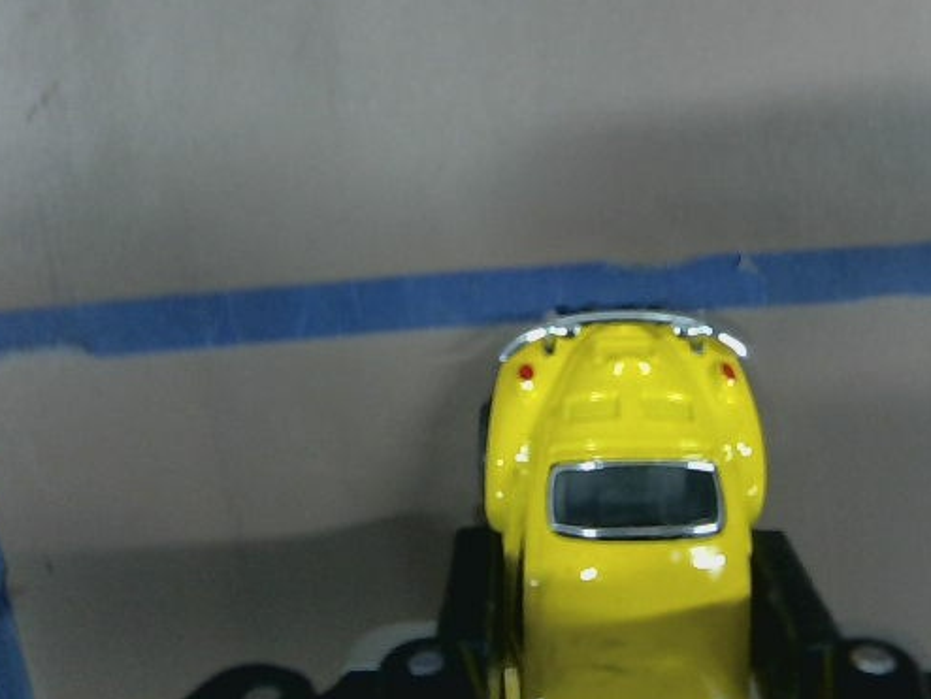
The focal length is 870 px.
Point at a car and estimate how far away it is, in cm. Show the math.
Location: (624, 445)
Edges: (485, 514), (758, 514)
Apparent size = 758 − 485 = 273 px
True size ≈ 4.3 cm
Depth = focal length × true size / apparent size = 870 × 4.3 / 273 = 13.7 cm
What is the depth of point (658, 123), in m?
0.150
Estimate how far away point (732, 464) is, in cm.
13.3
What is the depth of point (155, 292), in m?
0.154
